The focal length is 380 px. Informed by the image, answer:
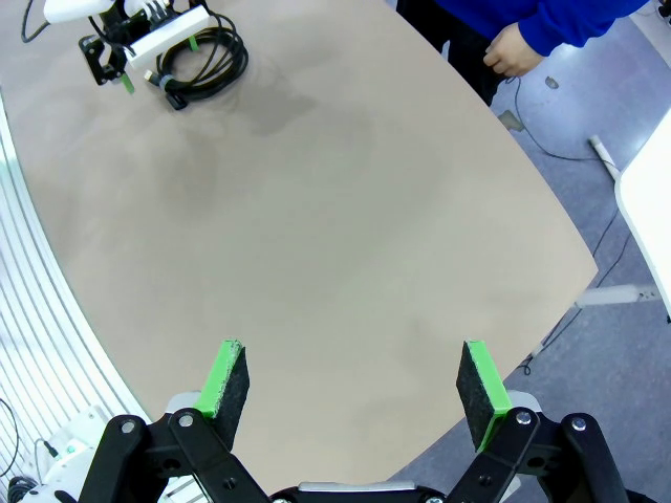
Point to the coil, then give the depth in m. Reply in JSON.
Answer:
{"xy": [215, 52], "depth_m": 0.460}

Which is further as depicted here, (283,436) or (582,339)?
(582,339)

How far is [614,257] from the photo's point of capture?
5.002 feet

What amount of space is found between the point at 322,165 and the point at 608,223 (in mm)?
1768

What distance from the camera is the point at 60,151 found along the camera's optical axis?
0.419 metres

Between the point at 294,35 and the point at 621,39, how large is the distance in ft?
9.171

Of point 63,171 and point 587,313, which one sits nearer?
point 63,171

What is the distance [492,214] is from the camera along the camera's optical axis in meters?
0.466

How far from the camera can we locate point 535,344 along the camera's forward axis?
0.450 meters

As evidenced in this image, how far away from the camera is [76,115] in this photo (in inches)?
16.83

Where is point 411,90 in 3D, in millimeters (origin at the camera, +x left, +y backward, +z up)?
(-105, -479, 234)

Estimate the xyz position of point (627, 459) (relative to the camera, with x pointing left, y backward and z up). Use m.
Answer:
(-1.600, -1.402, -1.087)

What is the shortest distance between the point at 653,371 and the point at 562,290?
1844mm

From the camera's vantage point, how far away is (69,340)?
0.524m

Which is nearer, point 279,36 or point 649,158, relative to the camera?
point 279,36

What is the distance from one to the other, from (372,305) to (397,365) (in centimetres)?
7.7

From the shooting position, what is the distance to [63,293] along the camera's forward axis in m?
0.532

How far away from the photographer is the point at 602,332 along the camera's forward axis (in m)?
1.462
